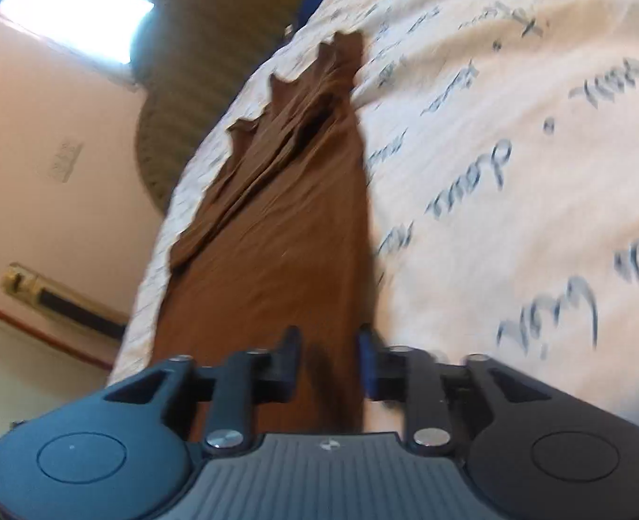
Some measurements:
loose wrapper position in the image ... Not in the image.
